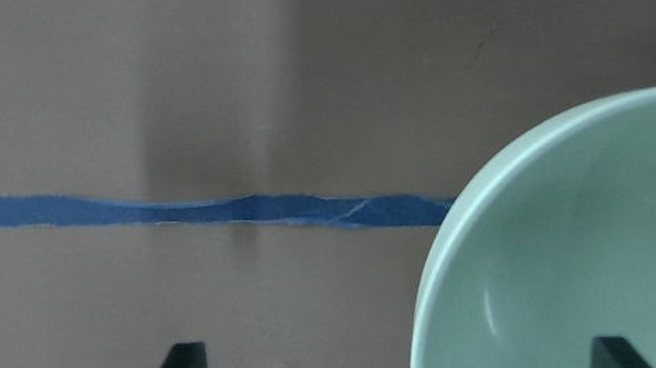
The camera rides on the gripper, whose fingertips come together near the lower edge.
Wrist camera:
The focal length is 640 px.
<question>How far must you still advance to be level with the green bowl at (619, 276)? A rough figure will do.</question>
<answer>4 centimetres.</answer>
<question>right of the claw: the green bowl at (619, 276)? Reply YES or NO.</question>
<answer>YES.</answer>
